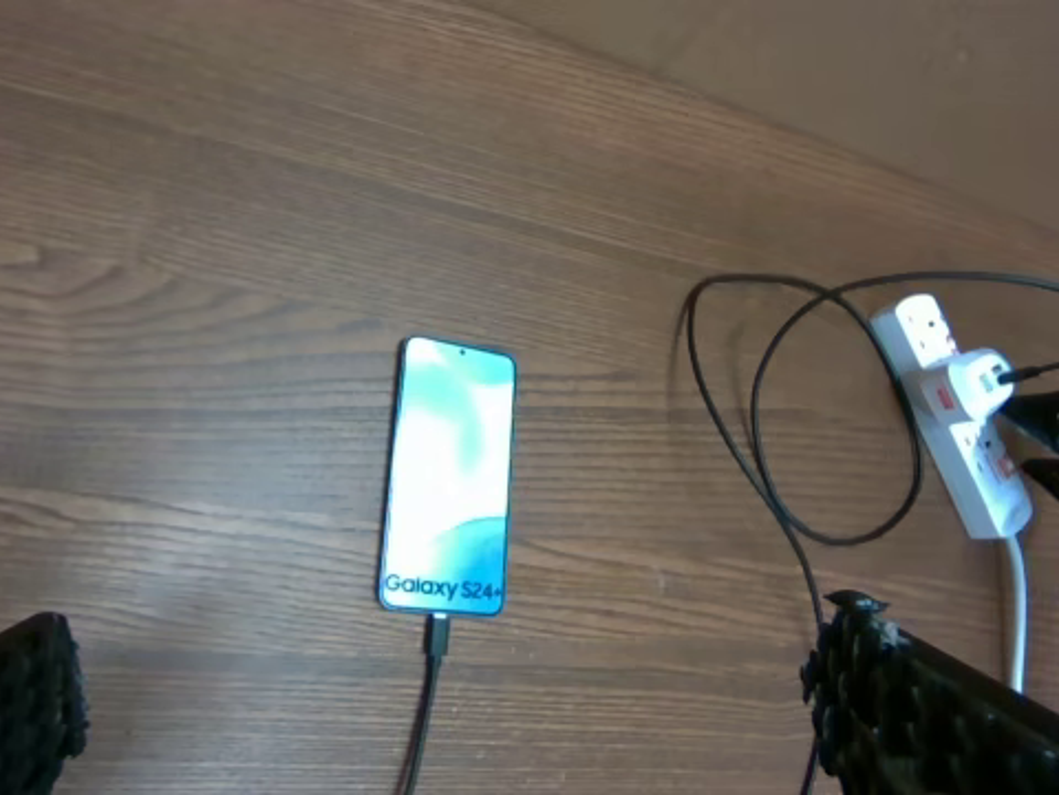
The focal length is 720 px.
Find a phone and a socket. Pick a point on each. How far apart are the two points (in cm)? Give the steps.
Phone: pixel (451, 473), depth ≈ 42.0 cm
Socket: pixel (954, 420), depth ≈ 56.1 cm
Gap in the image plane ≈ 40.4 cm
Depth gap = 56.1 - 42.0 = 14.1 cm
Straight-line distance = √(gap in the image plane² + depth gap²) = √(40.4² + 14.1²) = 42.8 cm
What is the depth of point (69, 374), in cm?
36.2
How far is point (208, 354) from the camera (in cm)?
39.1
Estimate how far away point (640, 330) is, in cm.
50.9
